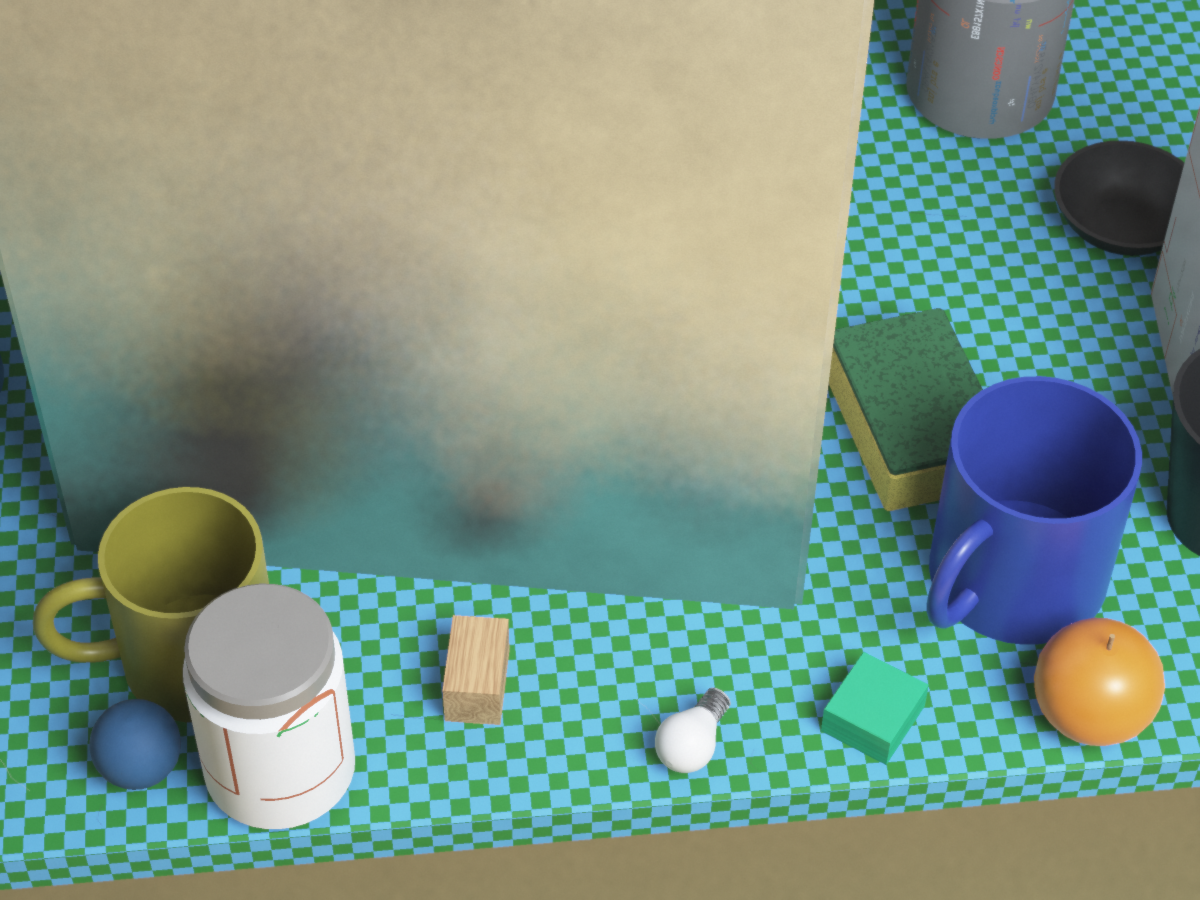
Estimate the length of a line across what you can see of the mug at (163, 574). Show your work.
Actual size ≈ 9.3 cm
Opposite edges: (117, 657), (210, 490)
Size in pixels = √((210 - 117)² + (657 - 490)²) = 191 px
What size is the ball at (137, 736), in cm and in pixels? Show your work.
Actual size ≈ 4.1 cm
Opposite edges: (121, 786), (149, 701)
Size in pixels = √((149 - 121)² + (786 - 701)²) = 89 px
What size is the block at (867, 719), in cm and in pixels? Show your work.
Actual size ≈ 4.4 cm
Opposite edges: (853, 747), (894, 668)
Size in pixels = √((894 - 853)² + (747 - 668)²) = 89 px
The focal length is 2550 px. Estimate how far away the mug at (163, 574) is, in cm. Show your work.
Distance from the camera = focal length × actual size / size in pixels = 2550 × 9.3 / 191 = 124.2 cm
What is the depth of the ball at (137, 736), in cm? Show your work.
Distance from the camera = focal length × actual size / size in pixels = 2550 × 4.1 / 89 = 117.5 cm
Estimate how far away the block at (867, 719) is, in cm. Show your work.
Distance from the camera = focal length × actual size / size in pixels = 2550 × 4.4 / 89 = 126.1 cm
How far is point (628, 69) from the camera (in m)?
1.014
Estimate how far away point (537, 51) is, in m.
1.011
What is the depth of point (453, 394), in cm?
118.2
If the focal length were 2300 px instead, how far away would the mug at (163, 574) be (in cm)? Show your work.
Distance from the camera = focal length × actual size / size in pixels = 2300 × 9.3 / 191 = 112.0 cm
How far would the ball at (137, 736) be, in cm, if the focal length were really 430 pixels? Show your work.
Distance from the camera = focal length × actual size / size in pixels = 430 × 4.1 / 89 = 19.8 cm
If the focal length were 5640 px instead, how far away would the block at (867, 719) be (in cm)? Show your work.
Distance from the camera = focal length × actual size / size in pixels = 5640 × 4.4 / 89 = 278.8 cm
